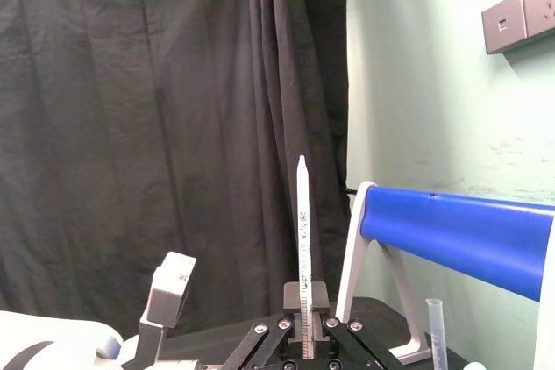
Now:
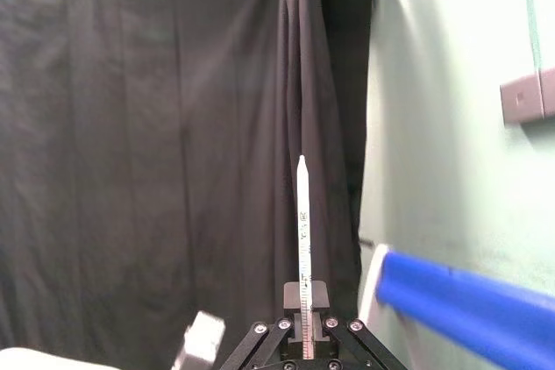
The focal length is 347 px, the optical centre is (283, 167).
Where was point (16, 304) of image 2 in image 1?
[8, 280]
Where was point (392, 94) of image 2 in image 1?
[372, 37]
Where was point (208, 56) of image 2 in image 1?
[176, 9]
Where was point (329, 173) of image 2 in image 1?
[311, 121]
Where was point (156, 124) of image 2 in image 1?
[129, 86]
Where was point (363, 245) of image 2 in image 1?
[351, 195]
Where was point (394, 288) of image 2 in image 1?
[378, 223]
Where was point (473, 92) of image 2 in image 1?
[454, 25]
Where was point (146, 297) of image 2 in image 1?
[139, 263]
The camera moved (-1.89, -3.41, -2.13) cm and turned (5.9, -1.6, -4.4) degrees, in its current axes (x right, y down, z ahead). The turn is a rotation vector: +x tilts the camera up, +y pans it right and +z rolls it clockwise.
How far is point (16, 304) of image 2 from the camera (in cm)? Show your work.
Same point in image 1: (8, 280)
Lens distortion: small
With the camera's turn undone = (8, 280) rotated by (-5.9, 1.6, 4.4) degrees = (5, 296)
Disparity in x = 5 − 16 = -11 px
Pixels from centre = 5 − 283 = -278 px
Depth = (focal length × move right − pixels from centre × move ahead) ÷ disparity = (347 × (-1.89) − (-278) × (-2.13)) ÷ (-11) = (-655.83 − 592.14) ÷ (-11) = -1247.97 ÷ (-11) = 113.5 cm
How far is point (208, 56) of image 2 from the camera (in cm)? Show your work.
Same point in image 1: (176, 9)
Lens distortion: small
With the camera's turn undone = (176, 9) rotated by (-5.9, 1.6, 4.4) degrees = (201, 44)
Disparity in y = 44 − 56 = -12 px
Pixels from centre = 44 − 167 = -123 px
Depth = (focal length × move down − pixels from centre × move ahead) ÷ disparity = (347 × (-3.41) − (-123) × (-2.13)) ÷ (-12) = (-1183.27 − 261.99) ÷ (-12) = -1445.26 ÷ (-12) = 120.4 cm
